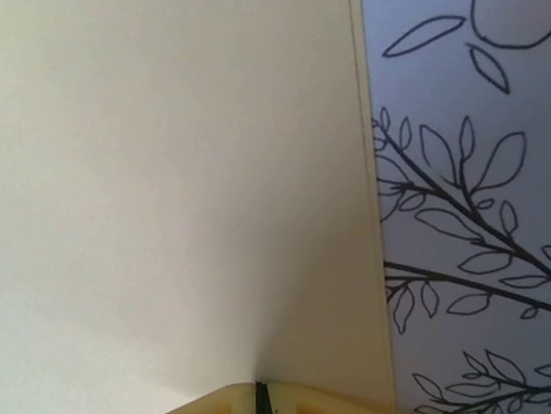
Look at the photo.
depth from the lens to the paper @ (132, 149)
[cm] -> 8.6 centimetres
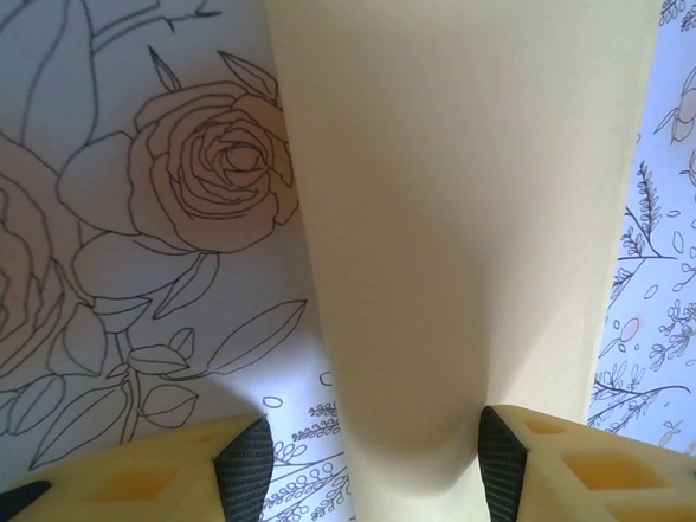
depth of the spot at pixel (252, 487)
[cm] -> 8.9 centimetres
